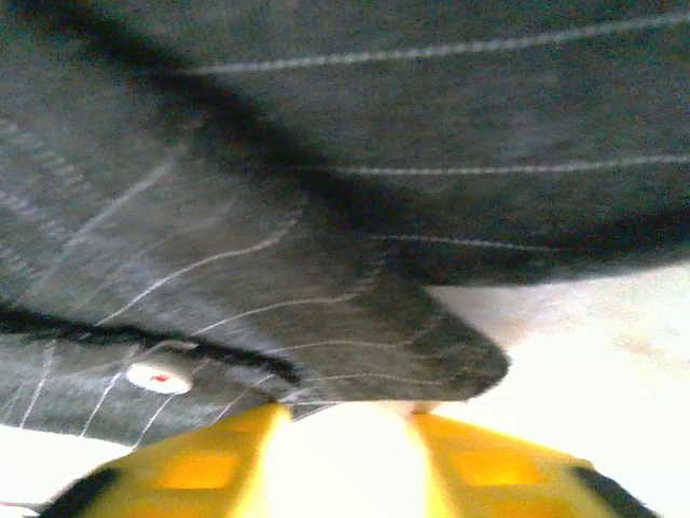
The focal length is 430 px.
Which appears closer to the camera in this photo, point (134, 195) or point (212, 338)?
point (134, 195)

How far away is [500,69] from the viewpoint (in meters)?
0.045

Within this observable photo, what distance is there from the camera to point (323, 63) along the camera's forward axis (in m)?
0.047

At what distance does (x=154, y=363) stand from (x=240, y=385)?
1.8 cm

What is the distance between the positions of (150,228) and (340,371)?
44 mm

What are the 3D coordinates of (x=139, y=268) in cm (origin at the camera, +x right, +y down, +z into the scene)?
(-3.2, 0.1, 6.6)

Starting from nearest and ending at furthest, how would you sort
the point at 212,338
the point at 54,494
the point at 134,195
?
the point at 134,195 → the point at 212,338 → the point at 54,494

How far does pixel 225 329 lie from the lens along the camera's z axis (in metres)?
0.075

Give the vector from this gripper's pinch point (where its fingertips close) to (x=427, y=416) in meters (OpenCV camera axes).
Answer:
(0.016, -0.005, -0.010)

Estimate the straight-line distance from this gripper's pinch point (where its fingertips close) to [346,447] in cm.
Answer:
1.7

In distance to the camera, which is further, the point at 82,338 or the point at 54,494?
the point at 54,494

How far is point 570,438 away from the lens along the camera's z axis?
0.282ft

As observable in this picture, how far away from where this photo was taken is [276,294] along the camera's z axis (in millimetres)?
66

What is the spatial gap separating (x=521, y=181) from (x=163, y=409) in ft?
0.289

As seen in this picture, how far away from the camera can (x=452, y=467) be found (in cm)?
6.6

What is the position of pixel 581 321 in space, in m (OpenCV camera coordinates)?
(0.035, 0.009, 0.063)

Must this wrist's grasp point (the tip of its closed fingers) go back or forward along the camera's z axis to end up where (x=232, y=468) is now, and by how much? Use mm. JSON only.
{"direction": "back", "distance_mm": 24}

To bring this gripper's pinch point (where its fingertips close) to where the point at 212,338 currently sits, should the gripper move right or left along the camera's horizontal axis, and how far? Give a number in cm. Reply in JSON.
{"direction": "left", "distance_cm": 2.5}

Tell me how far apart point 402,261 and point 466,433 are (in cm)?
3.4

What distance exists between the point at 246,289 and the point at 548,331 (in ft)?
0.156

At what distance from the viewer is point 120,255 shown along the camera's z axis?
6.4cm

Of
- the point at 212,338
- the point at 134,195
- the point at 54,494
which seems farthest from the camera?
the point at 54,494

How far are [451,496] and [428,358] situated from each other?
0.023 meters

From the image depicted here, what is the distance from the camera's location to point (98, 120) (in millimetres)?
50

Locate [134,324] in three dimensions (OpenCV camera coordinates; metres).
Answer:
(-0.039, 0.011, 0.077)

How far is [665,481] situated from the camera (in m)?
0.094

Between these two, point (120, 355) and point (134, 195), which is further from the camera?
point (120, 355)
